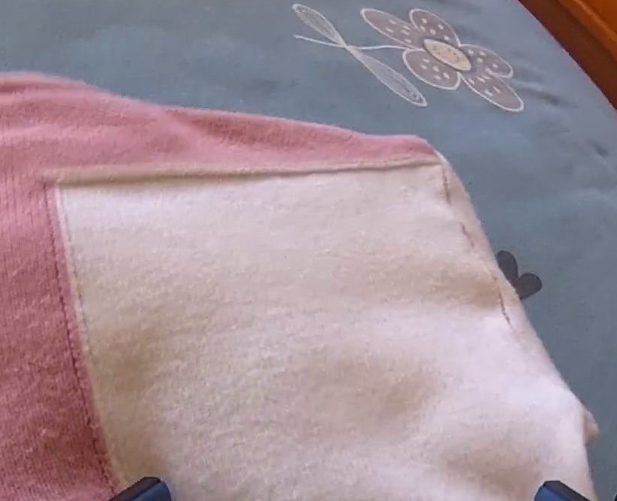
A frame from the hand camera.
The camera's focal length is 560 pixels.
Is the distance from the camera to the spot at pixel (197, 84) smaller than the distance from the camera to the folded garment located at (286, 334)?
no
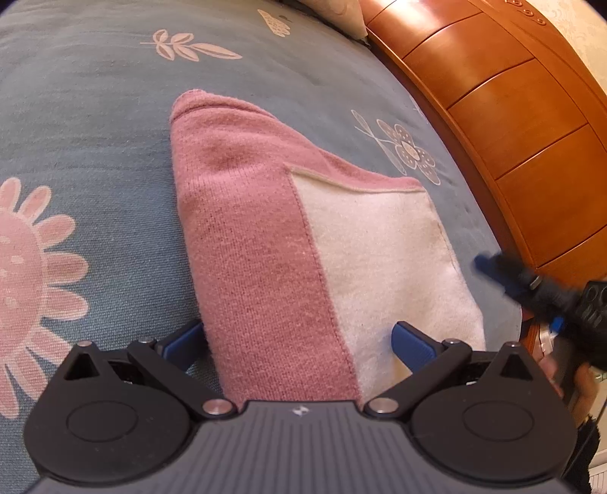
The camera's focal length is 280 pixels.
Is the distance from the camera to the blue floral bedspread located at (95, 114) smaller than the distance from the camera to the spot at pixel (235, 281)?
no
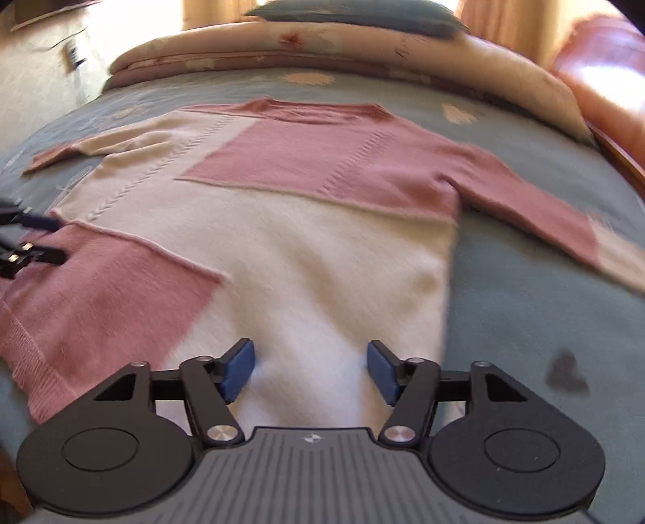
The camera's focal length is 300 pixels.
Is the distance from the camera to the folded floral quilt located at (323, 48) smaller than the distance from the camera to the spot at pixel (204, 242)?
no
